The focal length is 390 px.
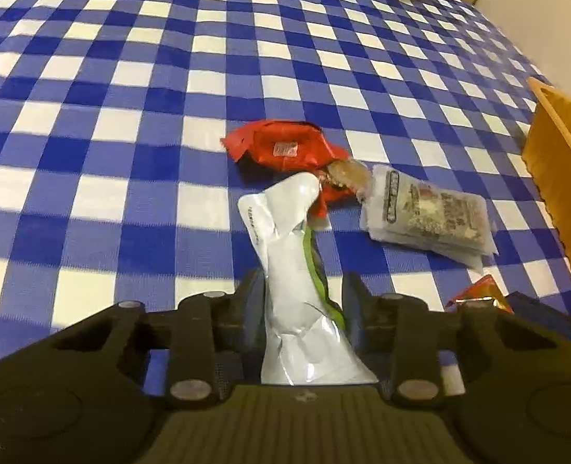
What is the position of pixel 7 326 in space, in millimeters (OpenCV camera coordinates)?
(-119, 45, 133)

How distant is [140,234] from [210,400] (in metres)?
0.13

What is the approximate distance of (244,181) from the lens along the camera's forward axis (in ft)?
0.70

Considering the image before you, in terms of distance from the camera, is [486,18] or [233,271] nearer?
[233,271]

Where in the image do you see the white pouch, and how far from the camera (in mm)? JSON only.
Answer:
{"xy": [294, 267], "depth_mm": 147}

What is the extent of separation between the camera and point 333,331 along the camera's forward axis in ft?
0.43

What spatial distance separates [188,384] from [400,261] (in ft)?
0.54

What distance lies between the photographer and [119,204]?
185 millimetres

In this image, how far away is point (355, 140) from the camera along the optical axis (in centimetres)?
25.9

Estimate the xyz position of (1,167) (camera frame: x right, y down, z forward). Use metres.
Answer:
(-0.158, -0.030, 0.172)

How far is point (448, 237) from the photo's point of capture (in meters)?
0.20

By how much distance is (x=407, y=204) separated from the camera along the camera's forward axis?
0.20 m

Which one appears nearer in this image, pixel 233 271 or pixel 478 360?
pixel 478 360

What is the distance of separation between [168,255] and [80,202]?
5.5 cm

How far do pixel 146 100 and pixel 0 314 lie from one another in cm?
16.0

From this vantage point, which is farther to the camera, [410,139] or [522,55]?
[522,55]

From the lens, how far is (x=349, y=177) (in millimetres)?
209

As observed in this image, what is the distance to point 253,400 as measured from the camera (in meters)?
0.06
